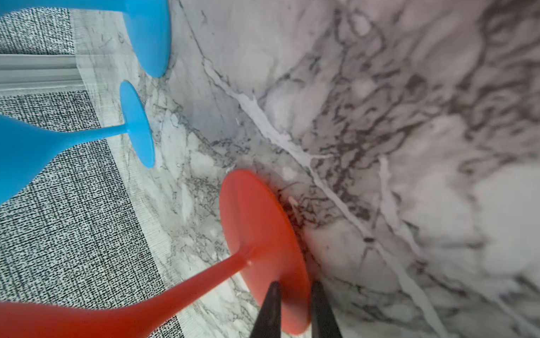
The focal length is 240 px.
Q1. More than 850 millimetres between the camera and the point at (139,234)? True or false?
A1. false

Q2. Depth-wise, the point at (13,143) or the point at (251,172): which comes first?
A2. the point at (251,172)

Q3. The point at (121,71) or the point at (196,135), farther from camera?
A3. the point at (121,71)

Q4. Find the real distance, not the image one, between the point at (251,172) and the point at (124,161). Roughly is fine. Spell it out.
A4. two hundred sixty-one millimetres

Q5. What distance separates the point at (139,234) from the point at (13,143)? Roughly is fine. Spell it out.
A5. three hundred two millimetres

